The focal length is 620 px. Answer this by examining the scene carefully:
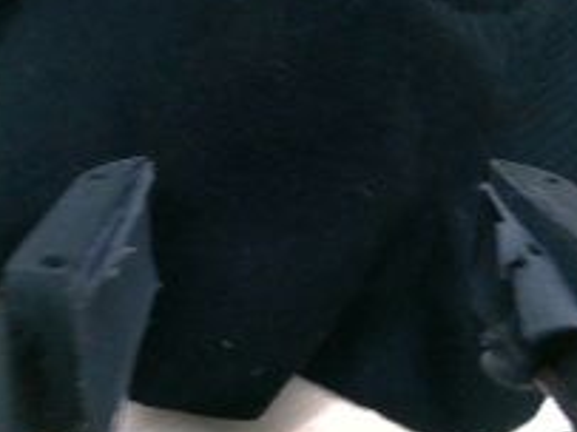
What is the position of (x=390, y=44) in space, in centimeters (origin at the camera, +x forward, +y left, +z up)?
(11.4, -1.9, 3.2)

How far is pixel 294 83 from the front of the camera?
11.4cm

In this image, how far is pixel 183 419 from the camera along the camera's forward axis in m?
0.131

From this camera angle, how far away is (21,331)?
0.068 m

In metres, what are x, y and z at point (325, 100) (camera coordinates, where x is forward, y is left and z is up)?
(0.114, -0.007, 0.022)

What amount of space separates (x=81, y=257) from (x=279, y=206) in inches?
2.11

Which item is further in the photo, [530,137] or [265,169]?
[530,137]

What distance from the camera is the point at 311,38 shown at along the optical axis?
113 millimetres

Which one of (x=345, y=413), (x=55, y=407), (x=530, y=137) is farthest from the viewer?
(x=530, y=137)

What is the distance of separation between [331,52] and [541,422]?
9.1 centimetres

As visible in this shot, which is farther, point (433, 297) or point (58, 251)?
point (433, 297)

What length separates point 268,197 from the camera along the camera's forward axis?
0.386ft

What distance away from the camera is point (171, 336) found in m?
0.102

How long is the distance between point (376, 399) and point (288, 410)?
1.9 cm

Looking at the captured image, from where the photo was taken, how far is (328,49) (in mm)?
113

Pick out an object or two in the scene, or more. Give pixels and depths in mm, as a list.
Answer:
- cloth (257, 89): 115 mm

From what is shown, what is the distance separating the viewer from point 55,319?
0.068 m

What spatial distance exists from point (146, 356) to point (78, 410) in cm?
3.3
